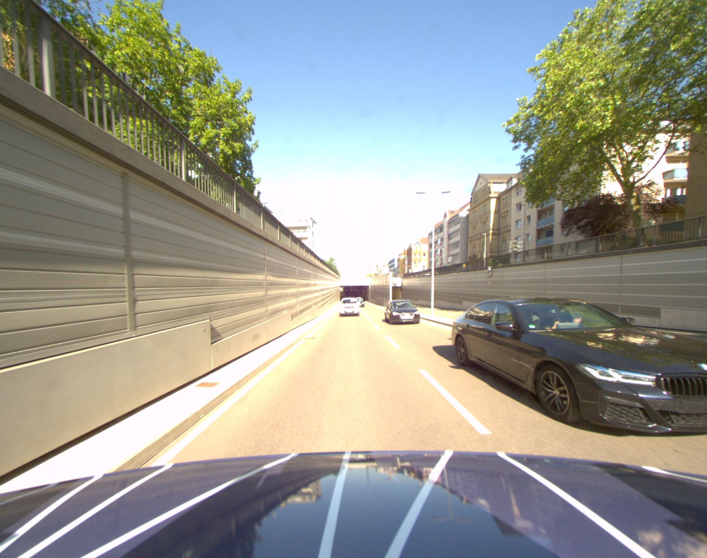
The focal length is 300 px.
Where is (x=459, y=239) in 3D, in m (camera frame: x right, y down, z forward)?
(26.09, -9.33, 75.14)

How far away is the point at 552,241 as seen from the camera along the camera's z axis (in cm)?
4348

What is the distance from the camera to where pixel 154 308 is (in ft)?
13.7

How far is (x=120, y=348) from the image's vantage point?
352 centimetres

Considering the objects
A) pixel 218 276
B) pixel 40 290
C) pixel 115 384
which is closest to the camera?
pixel 40 290

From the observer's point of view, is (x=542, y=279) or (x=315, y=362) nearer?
(x=315, y=362)

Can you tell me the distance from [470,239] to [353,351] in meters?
66.8

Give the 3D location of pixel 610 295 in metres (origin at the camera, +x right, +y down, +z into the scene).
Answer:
(13.96, 0.95, 16.43)

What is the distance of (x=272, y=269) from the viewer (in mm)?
10610

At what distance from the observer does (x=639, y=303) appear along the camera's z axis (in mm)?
14773

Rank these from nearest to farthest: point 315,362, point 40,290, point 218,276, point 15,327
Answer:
point 15,327 → point 40,290 → point 218,276 → point 315,362

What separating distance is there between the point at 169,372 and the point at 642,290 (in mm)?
19659

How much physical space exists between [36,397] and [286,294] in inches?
407

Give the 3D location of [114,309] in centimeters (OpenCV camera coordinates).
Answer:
(-284, 38, 347)

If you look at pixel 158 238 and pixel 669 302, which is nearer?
pixel 158 238

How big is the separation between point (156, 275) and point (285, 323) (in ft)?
27.2

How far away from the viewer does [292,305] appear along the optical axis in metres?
13.9

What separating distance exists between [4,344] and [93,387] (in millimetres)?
954

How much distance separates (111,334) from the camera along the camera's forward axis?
3.39 meters

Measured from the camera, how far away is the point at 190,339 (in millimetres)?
4956

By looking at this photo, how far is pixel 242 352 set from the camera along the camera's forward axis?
732 cm

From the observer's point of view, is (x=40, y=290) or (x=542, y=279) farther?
(x=542, y=279)

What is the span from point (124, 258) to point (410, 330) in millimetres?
12444
